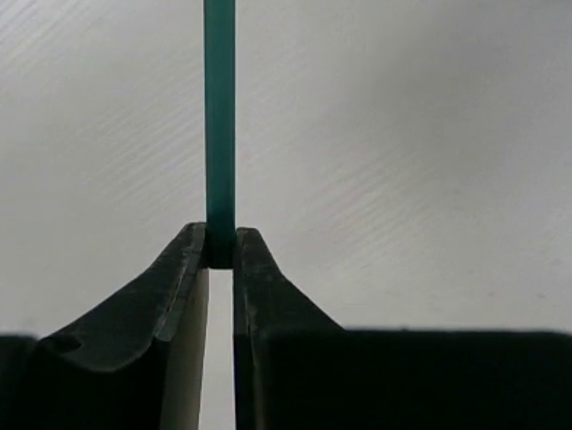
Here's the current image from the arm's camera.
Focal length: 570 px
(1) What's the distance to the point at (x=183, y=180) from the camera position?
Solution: About 26.7 cm.
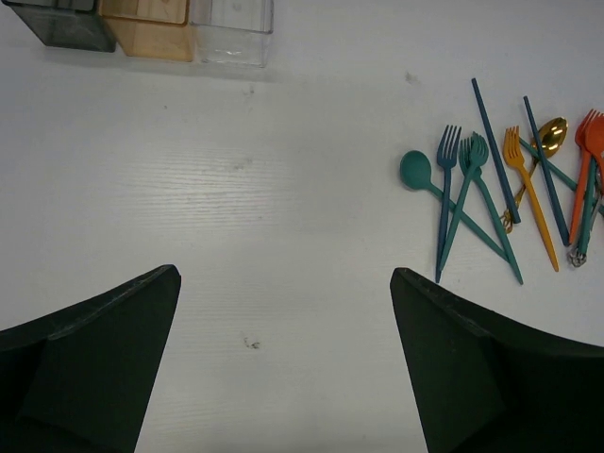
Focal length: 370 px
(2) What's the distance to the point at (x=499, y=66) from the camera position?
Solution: About 46.2 cm.
